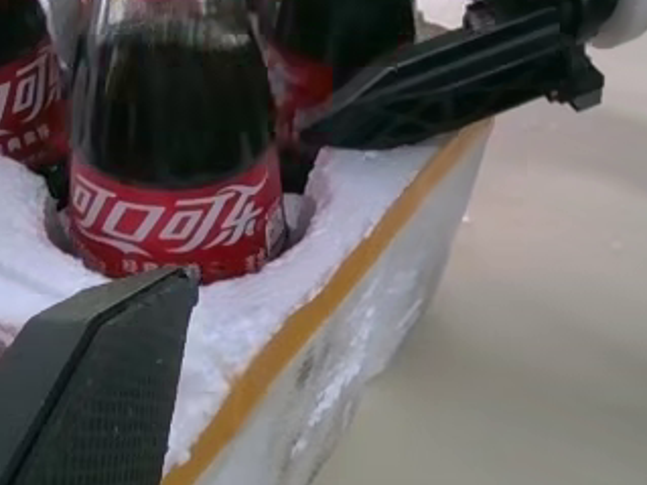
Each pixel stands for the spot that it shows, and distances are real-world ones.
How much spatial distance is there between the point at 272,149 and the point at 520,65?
0.069 meters

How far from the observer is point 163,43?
166mm

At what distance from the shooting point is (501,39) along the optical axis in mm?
207

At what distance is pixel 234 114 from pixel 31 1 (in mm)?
79

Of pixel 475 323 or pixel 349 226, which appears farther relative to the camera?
pixel 475 323

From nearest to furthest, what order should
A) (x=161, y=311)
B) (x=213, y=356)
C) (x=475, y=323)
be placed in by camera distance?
(x=161, y=311) < (x=213, y=356) < (x=475, y=323)

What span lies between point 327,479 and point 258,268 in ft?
0.284

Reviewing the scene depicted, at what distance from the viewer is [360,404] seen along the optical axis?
10.65 inches

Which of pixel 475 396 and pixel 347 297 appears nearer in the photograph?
pixel 347 297

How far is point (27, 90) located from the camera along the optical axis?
0.714ft

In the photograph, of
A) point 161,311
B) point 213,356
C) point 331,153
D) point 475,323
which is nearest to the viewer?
point 161,311

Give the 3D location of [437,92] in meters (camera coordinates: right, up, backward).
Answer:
(0.030, 0.039, -0.207)

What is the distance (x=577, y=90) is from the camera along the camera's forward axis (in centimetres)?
21.6

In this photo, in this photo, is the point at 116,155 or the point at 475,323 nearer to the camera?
the point at 116,155

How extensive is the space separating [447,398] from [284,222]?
104 millimetres

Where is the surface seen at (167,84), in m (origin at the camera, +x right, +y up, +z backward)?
(-0.032, 0.033, -0.169)

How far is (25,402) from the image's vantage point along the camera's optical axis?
0.067 meters

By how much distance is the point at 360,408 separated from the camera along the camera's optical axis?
0.882ft

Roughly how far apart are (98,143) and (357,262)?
0.214 feet

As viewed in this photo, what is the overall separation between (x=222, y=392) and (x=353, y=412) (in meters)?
0.115

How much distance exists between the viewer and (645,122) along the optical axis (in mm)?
425

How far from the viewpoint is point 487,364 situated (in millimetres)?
286

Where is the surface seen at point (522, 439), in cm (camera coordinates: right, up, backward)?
(6.6, -6.5, -26.1)
